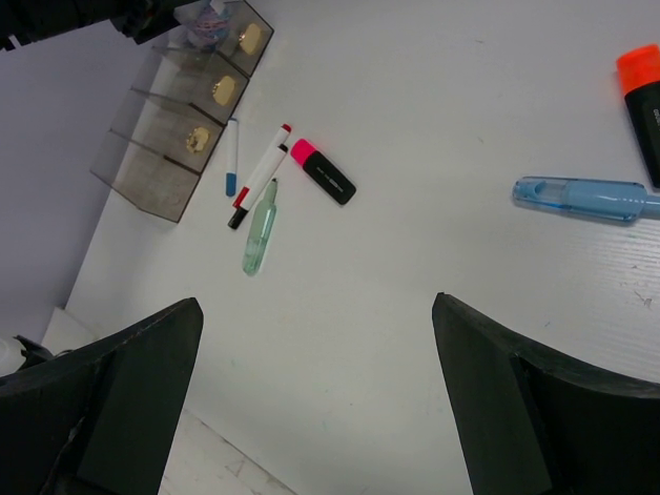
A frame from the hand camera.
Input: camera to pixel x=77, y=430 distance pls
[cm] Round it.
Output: 8 centimeters.
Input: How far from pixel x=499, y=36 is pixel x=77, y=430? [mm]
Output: 430 millimeters.
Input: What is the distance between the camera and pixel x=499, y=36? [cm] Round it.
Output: 38 centimeters.
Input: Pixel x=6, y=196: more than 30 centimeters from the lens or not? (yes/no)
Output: Yes.
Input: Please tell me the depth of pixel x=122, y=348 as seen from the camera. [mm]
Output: 96 millimeters.
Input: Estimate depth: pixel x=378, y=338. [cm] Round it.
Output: 37 centimeters.
